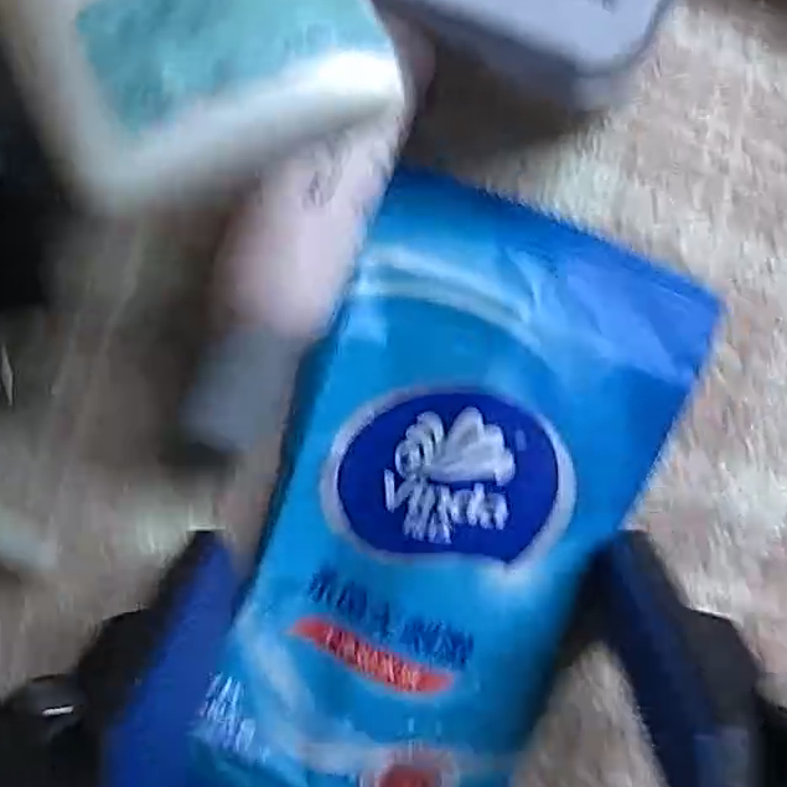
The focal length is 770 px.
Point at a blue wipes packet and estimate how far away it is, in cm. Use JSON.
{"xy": [500, 379], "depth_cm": 12.8}
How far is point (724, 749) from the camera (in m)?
0.073
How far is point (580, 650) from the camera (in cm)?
13.5
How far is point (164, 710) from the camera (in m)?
0.086
